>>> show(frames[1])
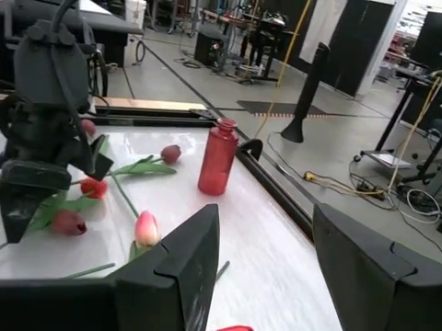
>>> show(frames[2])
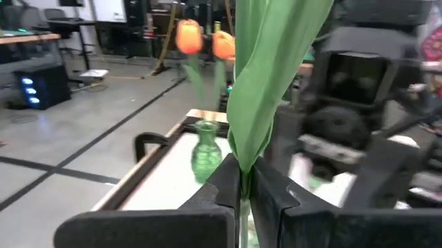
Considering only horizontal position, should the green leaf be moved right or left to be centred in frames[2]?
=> Left.
